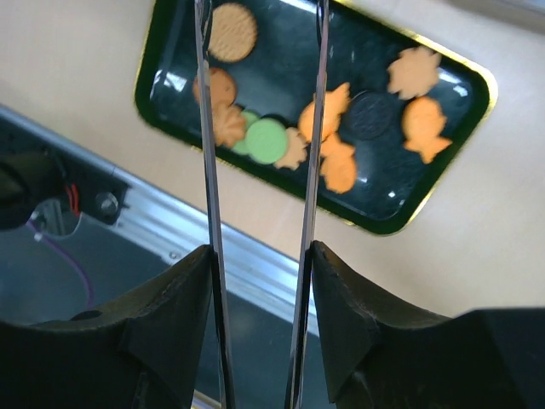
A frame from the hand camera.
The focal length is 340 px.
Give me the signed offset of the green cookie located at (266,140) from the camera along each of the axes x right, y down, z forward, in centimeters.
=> -0.8, -6.7, 33.6
